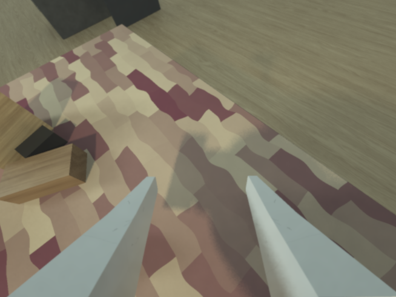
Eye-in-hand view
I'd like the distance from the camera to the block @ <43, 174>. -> Approximately 16.1 centimetres.
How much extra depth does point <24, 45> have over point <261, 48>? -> 56.7 centimetres behind.
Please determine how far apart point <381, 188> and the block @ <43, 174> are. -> About 101.2 centimetres, straight-line.
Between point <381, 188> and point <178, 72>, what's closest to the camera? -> It's point <178, 72>.
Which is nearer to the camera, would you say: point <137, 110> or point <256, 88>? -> The nearer one is point <137, 110>.
